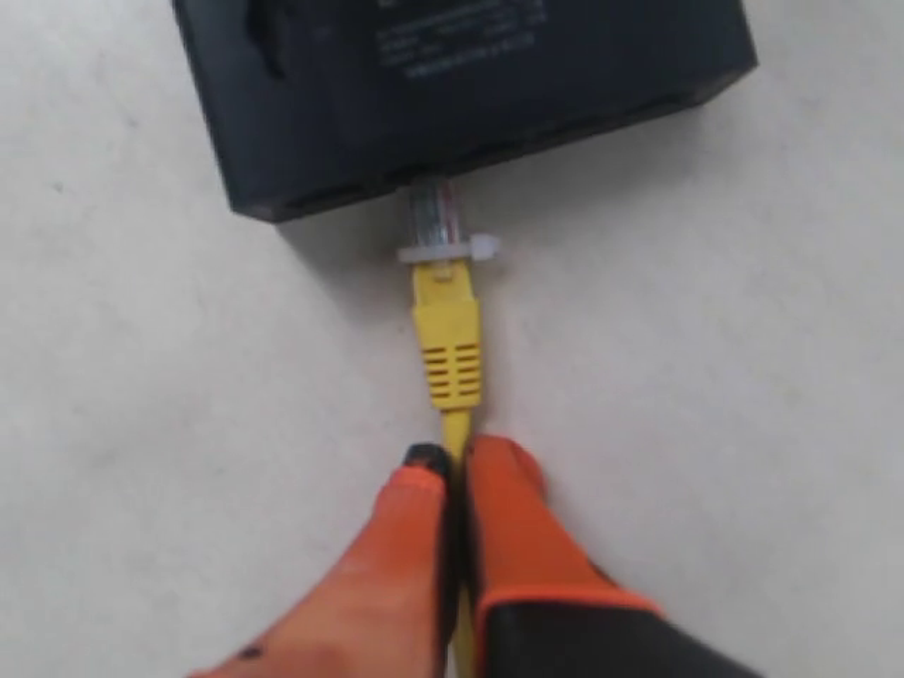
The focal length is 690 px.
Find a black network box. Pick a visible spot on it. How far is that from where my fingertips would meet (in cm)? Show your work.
Where the fingertips would meet: at (459, 505), depth ≈ 12.0 cm
Black network box: at (336, 102), depth ≈ 10.2 cm
Forward = object depth - fingertip depth = 10.2 - 12.0 = -1.8 cm
Right of the fingertips ≈ -1.8 cm
Down from the fingertips ≈ -6.4 cm
Straight-line distance = √(forward² + right² + down²) = √((-1.8)² + (-1.8)² + (-6.4)²) = 6.9 cm
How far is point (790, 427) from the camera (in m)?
0.133
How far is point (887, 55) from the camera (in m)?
0.131
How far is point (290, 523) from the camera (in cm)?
13.4
